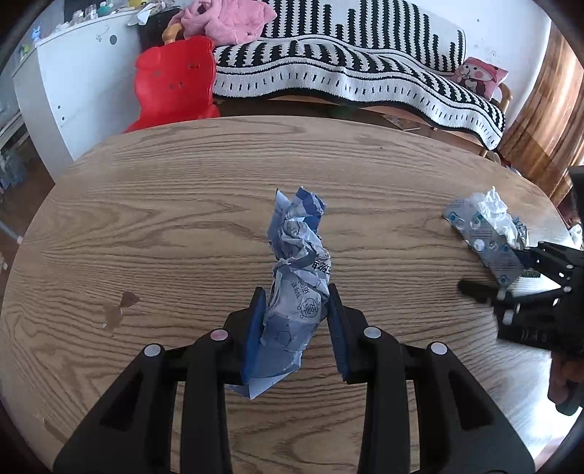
Determine whether the surface at <204, 183> is positioned farther from the camera than the surface at <213, 259>.
Options: Yes | No
Yes
Can you tell how far the surface at <341, 293> is from the camera?
Options: 27.2 centimeters | 89.3 centimeters | 15.0 centimeters | 49.3 centimeters
15.0 centimeters
The surface at <340, 306> — depth?
Options: 18.8 centimeters | 9.9 centimeters | 5.3 centimeters
9.9 centimeters
I'd like to know the distance between the surface at <340, 306> and the surface at <213, 259>.
Options: 10.2 centimeters | 7.2 centimeters | 5.0 centimeters
10.2 centimeters
what depth is the surface at <223, 85> at
Options: 43.9 centimeters | 67.2 centimeters
67.2 centimeters
The surface at <165, 225> to the surface at <367, 252>, how far?
Options: 36.7 centimeters | 78.7 centimeters | 17.2 centimeters | 8.0 centimeters
17.2 centimeters
Estimate, in the real 3D scene, the distance from the surface at <223, 85> to the surface at <204, 183>.
Options: 71.5 centimeters | 152.7 centimeters
71.5 centimeters
the camera and the surface at <367, 252> more than 10 centimeters apart?
Options: No | Yes
Yes
